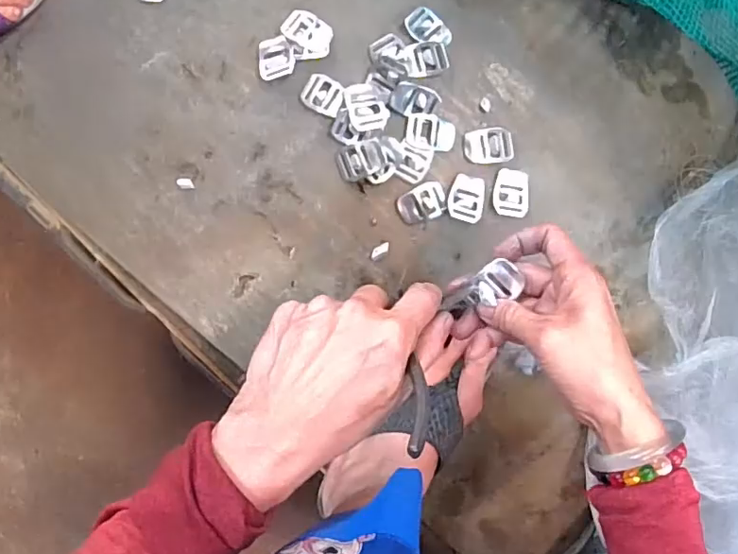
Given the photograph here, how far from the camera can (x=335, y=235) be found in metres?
0.474

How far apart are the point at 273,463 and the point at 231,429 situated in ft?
0.087

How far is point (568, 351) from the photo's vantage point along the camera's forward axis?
301 millimetres

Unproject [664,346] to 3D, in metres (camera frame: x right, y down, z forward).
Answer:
(0.273, 0.051, 0.483)

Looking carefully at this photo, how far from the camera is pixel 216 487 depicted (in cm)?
25.3

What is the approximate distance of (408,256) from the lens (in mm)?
480

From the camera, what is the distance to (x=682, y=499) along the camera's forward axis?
273mm

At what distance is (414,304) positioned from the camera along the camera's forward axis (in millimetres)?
307

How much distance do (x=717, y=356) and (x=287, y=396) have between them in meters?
0.359

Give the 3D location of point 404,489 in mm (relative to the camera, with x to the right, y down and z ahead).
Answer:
(19, 106, 278)

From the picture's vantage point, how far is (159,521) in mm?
254

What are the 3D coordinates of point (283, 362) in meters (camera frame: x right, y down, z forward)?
(-0.043, 0.043, 0.286)

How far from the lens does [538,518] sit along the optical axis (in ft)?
1.711

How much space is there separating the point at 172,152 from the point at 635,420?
394 millimetres

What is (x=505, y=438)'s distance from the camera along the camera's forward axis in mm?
507
